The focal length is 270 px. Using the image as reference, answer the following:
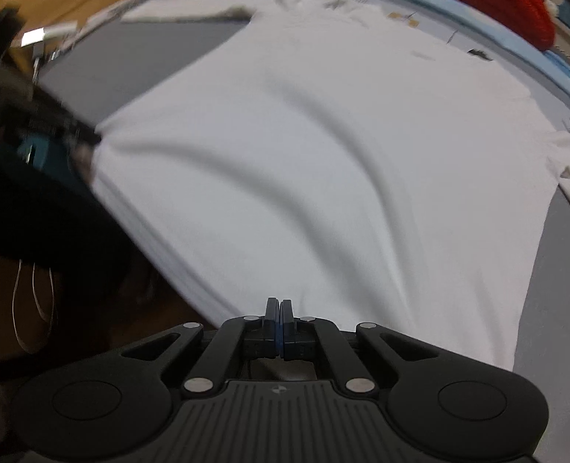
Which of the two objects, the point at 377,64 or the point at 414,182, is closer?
the point at 414,182

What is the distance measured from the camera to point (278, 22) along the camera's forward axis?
348 mm

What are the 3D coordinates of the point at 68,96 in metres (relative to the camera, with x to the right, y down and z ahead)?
(-0.382, -0.247, 0.330)

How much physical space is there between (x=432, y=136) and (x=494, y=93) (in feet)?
0.698

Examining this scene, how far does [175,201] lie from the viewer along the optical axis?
0.201 metres

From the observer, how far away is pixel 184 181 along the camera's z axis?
21.1 centimetres

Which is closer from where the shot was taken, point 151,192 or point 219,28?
point 151,192

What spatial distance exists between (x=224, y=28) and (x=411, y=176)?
38.4 cm

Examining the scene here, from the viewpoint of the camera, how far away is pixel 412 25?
35.8 cm

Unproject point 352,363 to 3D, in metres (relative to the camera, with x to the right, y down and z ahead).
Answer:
(0.018, 0.035, 0.066)

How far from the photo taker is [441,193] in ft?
0.650

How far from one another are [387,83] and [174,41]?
0.345m

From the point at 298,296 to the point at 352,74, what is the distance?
0.257 metres

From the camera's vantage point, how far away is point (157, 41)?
363mm

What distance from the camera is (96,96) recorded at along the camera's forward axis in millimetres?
308

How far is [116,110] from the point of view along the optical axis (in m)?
0.282

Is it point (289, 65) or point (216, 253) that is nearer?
point (216, 253)

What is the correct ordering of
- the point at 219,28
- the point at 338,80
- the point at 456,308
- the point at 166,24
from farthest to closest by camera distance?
the point at 166,24
the point at 219,28
the point at 338,80
the point at 456,308

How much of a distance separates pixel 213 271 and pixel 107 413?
0.138 m

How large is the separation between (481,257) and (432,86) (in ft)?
0.717

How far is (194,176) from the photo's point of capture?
21.4 cm

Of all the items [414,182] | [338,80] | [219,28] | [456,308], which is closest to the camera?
[456,308]

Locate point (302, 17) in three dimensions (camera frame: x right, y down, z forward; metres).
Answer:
(0.030, -0.355, 0.353)
